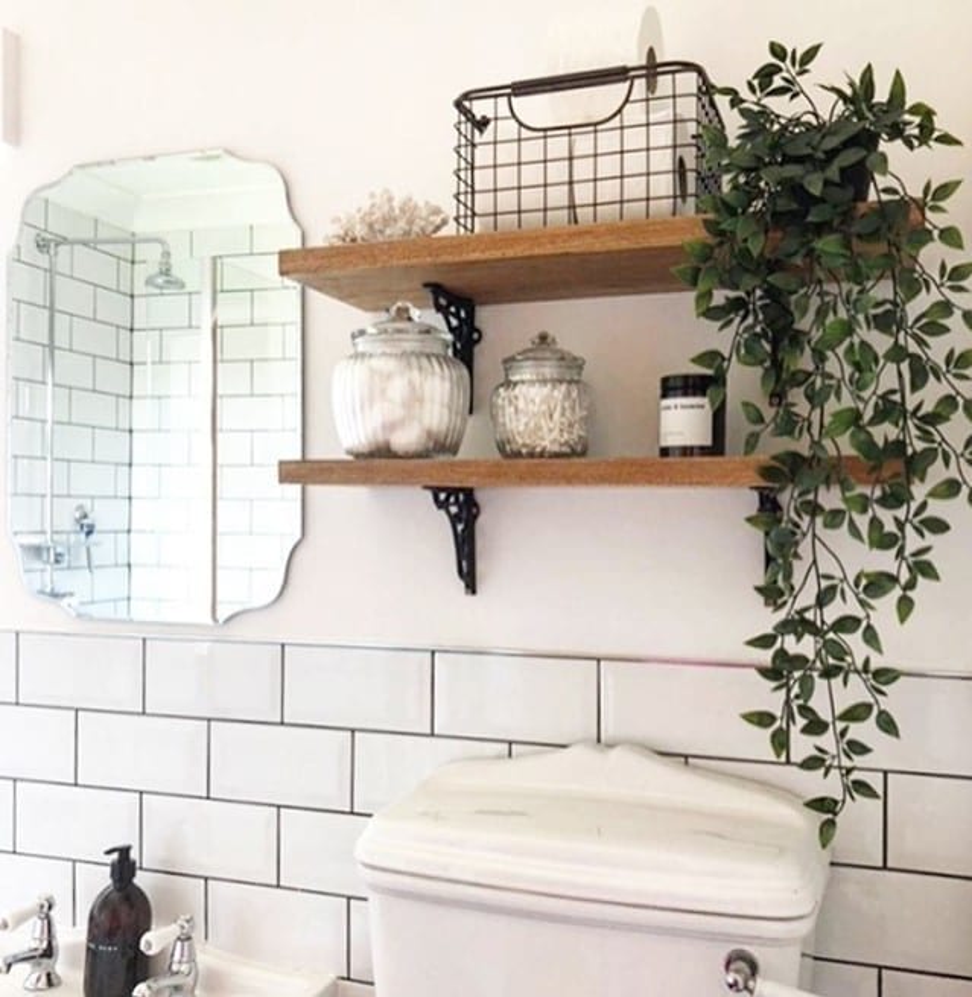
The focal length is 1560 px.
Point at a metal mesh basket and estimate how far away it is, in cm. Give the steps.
Location: (584, 148)
Opposite edges: (457, 169), (718, 124)
Span in the image = √((718 − 457)² + (169 − 124)²) = 265 px
Actual span ≈ 29.0 cm
Distance from the camera = focal length × actual span / span in the image = 1560 × 29.0 / 265 = 170.7 cm
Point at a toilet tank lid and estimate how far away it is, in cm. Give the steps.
Location: (607, 836)
Opposite edges: (374, 818), (826, 854)
Span in the image = √((826 − 374)² + (854 − 818)²) = 453 px
Actual span ≈ 48.9 cm
Distance from the camera = focal length × actual span / span in the image = 1560 × 48.9 / 453 = 168.4 cm
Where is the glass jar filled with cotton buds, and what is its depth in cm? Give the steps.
Location: (400, 390)
Opposite edges: (399, 455), (402, 302)
Span in the image = √((402 − 399)² + (455 − 302)²) = 153 px
Actual span ≈ 17.2 cm
Distance from the camera = focal length × actual span / span in the image = 1560 × 17.2 / 153 = 175.4 cm
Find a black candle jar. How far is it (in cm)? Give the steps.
Location: (689, 417)
Opposite edges: (680, 375), (698, 455)
Span in the image = √((698 − 680)² + (455 − 375)²) = 82 px
Actual span ≈ 8.9 cm
Distance from the camera = focal length × actual span / span in the image = 1560 × 8.9 / 82 = 169.3 cm
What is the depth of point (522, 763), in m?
1.839
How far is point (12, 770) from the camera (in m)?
2.102
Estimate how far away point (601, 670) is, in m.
1.842
